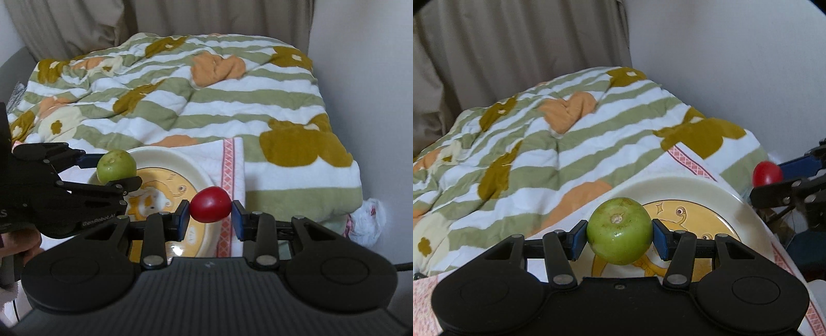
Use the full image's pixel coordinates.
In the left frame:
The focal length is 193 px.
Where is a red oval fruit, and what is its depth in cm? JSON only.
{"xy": [210, 204], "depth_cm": 13.3}
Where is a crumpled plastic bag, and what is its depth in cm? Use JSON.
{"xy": [367, 222], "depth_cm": 41.6}
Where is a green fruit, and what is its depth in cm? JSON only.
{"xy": [116, 167], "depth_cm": 20.0}
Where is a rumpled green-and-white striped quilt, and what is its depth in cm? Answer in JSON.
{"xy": [180, 103], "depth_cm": 62.8}
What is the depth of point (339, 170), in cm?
33.3
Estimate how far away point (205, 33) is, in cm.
107.6
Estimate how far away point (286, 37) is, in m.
1.019
